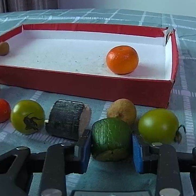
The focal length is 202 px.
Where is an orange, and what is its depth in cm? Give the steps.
Pixel: (122, 59)
Opposite edges: (105, 59), (138, 59)
Span in the image = 138 − 105 = 33 px
Actual span ≈ 4.6 cm
Depth = focal length × actual span ÷ span in the image = 202 × 4.6 ÷ 33 = 28.2 cm
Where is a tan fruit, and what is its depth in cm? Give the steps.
Pixel: (122, 110)
Opposite edges: (110, 105), (136, 116)
Span in the image = √((136 − 110)² + (116 − 105)²) = 28 px
Actual span ≈ 2.7 cm
Depth = focal length × actual span ÷ span in the image = 202 × 2.7 ÷ 28 = 19.5 cm
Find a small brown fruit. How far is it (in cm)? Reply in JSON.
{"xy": [3, 48], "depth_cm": 33.8}
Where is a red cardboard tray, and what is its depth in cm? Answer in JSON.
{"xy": [70, 83], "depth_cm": 22.8}
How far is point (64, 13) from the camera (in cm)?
64.4
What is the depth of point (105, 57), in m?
0.327
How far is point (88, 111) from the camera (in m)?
0.182
